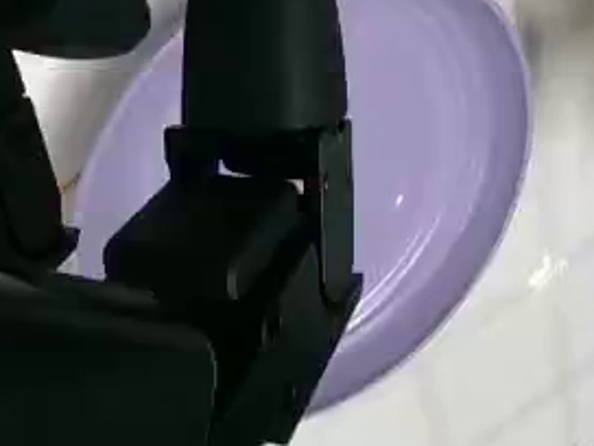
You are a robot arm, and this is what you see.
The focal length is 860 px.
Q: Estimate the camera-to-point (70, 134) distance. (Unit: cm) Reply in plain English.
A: Roughly 27.7 centimetres from the viewpoint.
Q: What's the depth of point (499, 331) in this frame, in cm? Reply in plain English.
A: That's 46.9 centimetres.
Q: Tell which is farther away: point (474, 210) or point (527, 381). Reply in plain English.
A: Point (527, 381) is further.
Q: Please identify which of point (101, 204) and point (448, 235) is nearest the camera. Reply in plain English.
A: That would be point (101, 204).
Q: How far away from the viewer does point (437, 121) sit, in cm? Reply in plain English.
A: Point (437, 121) sits about 36.5 centimetres away.
